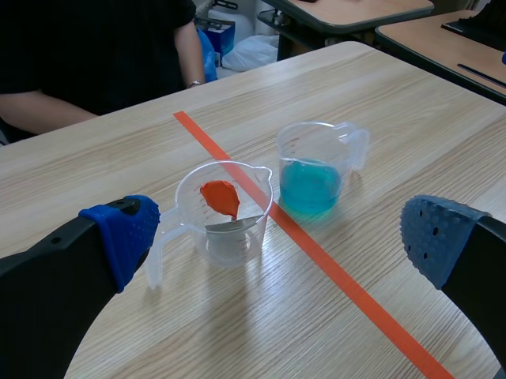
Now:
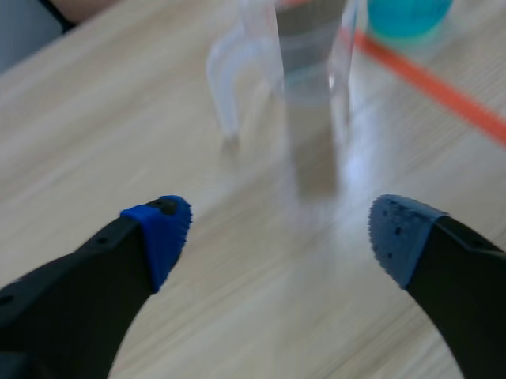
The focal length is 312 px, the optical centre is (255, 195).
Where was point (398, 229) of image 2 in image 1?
on the gripper
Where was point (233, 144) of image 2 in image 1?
[157, 294]
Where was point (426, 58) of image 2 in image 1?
[322, 235]
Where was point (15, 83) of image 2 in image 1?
out of view
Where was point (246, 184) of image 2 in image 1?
[164, 339]
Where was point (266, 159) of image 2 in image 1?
[186, 314]
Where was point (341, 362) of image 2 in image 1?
out of view
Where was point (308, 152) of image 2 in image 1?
[224, 311]
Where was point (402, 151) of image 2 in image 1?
[300, 318]
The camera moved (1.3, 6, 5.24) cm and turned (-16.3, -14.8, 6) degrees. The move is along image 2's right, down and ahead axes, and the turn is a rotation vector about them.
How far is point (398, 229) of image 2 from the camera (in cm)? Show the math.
In image 1: it moves with the camera, so can't triangulate
Estimated depth ≈ 10.6 cm
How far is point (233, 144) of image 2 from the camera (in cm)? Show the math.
In image 1: (157, 294)
Lens distortion: small
With the camera's turn undone = (157, 294) rotated by (16.3, 14.8, -6) degrees = (249, 204)
Disparity in y = 204 − 144 = 60 px
Pixels from centre = 204 − 195 = 9 px
Depth = (focal length × move down − pixels from centre × move ahead) / disparity = (312 × 6 − 9 × 5.24) / 60 = (1872 − 47.16) / 60 = 1824.84 / 60 = 30.4 cm
